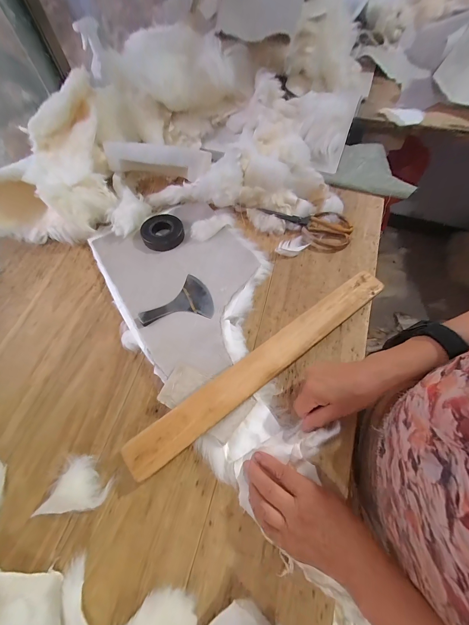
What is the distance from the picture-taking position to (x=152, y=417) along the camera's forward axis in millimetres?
392

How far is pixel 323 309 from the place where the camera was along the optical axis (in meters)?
0.454

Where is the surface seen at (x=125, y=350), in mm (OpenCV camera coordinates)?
(-187, 65, 444)

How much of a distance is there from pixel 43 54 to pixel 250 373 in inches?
34.82

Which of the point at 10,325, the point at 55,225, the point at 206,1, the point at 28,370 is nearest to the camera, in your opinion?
the point at 28,370

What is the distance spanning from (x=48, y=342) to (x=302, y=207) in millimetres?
572

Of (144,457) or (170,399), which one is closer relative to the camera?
(144,457)

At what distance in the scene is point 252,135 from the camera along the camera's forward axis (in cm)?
69.6

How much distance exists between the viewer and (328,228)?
0.555m

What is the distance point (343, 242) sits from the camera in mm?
539

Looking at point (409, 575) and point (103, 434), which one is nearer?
point (409, 575)

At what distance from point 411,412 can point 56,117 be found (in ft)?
2.880

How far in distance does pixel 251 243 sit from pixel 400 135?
1.831 feet

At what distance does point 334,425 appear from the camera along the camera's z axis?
0.338 metres

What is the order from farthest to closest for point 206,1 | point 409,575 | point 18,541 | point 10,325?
1. point 206,1
2. point 10,325
3. point 18,541
4. point 409,575

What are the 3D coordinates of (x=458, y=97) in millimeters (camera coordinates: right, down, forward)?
(662, -636, 762)

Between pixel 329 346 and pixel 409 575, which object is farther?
pixel 329 346

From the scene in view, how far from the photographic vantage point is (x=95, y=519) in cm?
33.5

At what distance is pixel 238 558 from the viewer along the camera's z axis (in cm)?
31.0

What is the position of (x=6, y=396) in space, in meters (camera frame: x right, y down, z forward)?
(-0.358, 0.132, 0.405)

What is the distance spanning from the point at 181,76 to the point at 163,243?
459mm

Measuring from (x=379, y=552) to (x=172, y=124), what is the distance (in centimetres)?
94.9

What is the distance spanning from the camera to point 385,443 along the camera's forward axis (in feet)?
1.012
